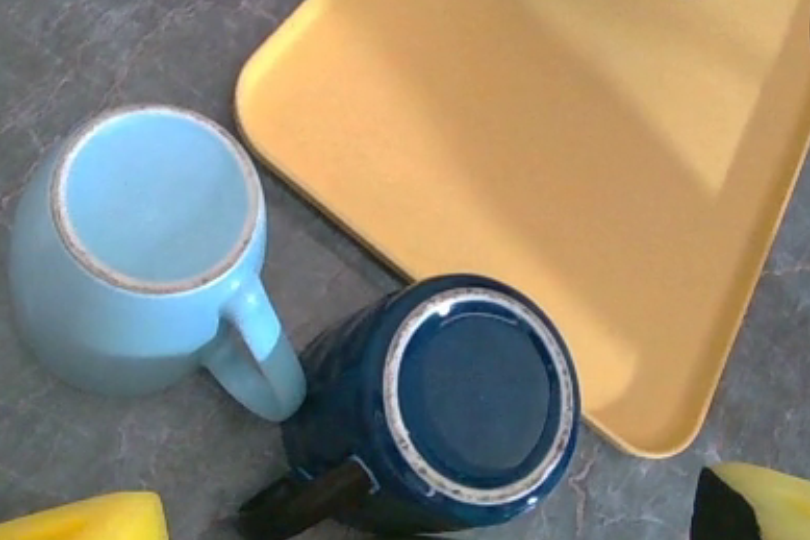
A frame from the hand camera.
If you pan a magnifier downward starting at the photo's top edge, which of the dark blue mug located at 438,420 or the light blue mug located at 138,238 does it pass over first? the light blue mug
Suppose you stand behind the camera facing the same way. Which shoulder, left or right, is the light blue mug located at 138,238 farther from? right
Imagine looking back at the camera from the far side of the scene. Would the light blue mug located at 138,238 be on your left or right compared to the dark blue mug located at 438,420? right
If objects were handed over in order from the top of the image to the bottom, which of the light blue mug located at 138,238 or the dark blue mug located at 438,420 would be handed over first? the light blue mug
